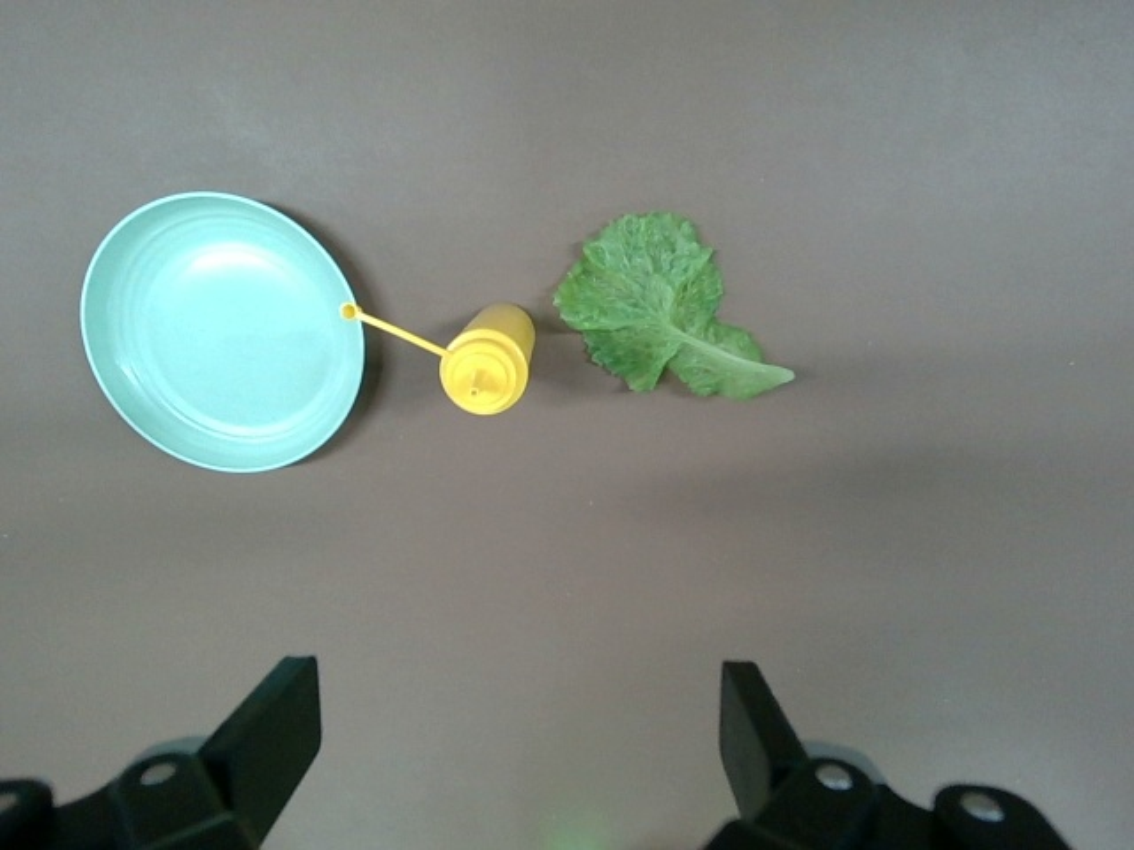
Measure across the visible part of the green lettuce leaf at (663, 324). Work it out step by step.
True span: about 13.7 cm
Endpoints: (603, 233), (709, 394)
Apparent span = sqrt((709 - 603)^2 + (394 - 233)^2) = 193 px
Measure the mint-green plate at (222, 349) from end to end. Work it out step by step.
True span: about 19.9 cm
Endpoints: (116, 226), (328, 438)
Apparent span = sqrt((328 - 116)^2 + (438 - 226)^2) = 300 px
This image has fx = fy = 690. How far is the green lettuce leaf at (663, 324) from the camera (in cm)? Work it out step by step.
Distance = focal length * true span / apparent span = 690 * 13.7 / 193 = 49.0 cm
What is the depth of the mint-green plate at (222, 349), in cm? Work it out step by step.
Distance = focal length * true span / apparent span = 690 * 19.9 / 300 = 45.8 cm
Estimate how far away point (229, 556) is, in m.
0.556
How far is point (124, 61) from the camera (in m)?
0.454
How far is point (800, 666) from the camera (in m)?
0.585
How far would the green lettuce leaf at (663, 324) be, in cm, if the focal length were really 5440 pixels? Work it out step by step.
Distance = focal length * true span / apparent span = 5440 * 13.7 / 193 = 386.2 cm
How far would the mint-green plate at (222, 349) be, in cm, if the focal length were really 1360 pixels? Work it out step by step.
Distance = focal length * true span / apparent span = 1360 * 19.9 / 300 = 90.2 cm
